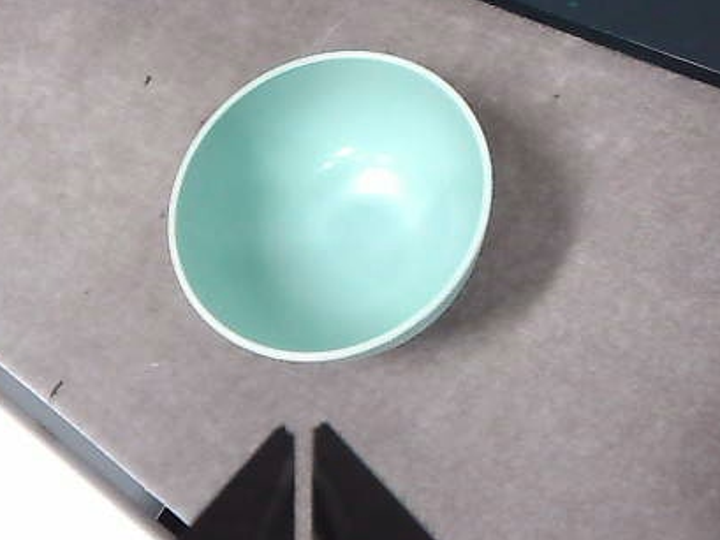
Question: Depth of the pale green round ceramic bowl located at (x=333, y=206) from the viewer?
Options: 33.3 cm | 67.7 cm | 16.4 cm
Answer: 33.3 cm

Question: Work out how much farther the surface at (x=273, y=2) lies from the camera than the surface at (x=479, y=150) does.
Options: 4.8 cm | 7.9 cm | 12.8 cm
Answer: 12.8 cm

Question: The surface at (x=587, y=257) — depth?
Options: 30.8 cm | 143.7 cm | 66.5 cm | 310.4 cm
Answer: 30.8 cm

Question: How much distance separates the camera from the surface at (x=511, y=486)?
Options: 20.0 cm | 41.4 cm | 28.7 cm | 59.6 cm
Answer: 28.7 cm

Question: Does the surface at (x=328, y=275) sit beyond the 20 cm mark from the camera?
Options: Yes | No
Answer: Yes

